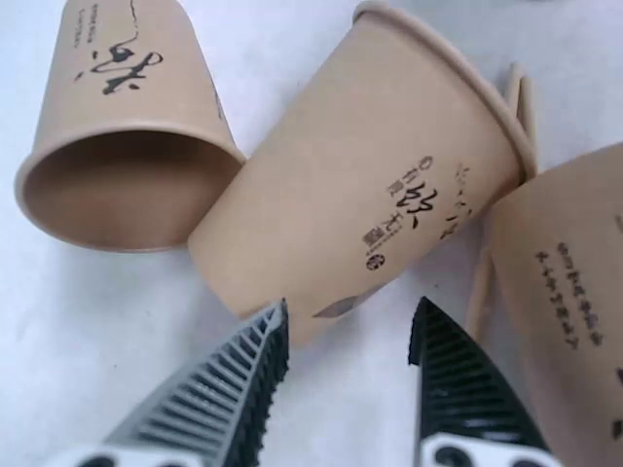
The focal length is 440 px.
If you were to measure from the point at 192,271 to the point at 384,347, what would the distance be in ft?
0.29

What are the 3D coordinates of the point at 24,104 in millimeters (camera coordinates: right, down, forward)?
(-166, -78, 256)

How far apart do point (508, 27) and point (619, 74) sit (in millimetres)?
45

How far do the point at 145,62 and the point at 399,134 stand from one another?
0.264 feet

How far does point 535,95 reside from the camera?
167 mm

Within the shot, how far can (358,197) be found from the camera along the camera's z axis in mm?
115

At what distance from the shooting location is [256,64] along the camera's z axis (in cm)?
21.3

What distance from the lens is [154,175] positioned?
0.20m

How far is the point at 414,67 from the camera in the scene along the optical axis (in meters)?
0.10

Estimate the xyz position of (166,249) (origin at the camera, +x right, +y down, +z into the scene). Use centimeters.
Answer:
(-6.2, 0.5, 19.0)

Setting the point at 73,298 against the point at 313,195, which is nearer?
the point at 313,195

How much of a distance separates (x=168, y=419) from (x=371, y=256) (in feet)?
0.22

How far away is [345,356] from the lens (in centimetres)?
16.6

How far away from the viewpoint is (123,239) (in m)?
0.18

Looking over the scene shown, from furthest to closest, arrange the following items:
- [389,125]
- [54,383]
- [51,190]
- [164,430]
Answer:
[54,383] → [51,190] → [389,125] → [164,430]

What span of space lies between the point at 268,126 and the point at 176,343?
0.10m

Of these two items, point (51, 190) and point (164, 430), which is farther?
point (51, 190)

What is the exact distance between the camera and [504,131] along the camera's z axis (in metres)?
0.11

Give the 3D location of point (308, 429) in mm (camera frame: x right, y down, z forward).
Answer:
(-1, 70, 162)

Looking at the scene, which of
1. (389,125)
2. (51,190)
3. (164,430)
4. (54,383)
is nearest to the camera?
(164,430)

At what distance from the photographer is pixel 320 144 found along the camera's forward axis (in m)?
0.12

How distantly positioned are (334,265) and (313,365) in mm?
60

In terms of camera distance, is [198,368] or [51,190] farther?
[51,190]
